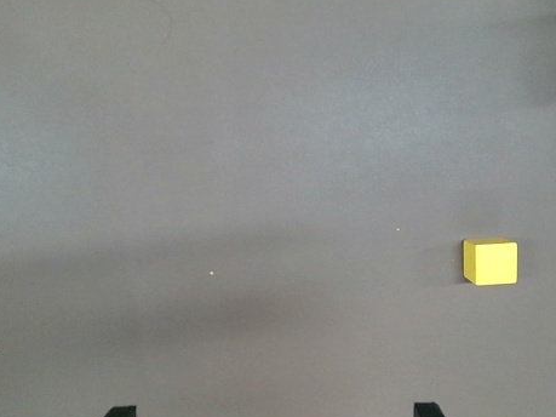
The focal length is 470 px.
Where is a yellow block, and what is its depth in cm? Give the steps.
Pixel: (491, 258)
Edge pixels: (463, 261), (517, 261)
Size in pixels = 517 - 463 = 54 px
True size: about 6.4 cm
Distance from the camera = focal length * true size / size in pixels = 470 * 6.4 / 54 = 55.7 cm
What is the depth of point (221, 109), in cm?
58.1
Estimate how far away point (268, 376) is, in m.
0.632
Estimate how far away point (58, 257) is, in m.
0.612
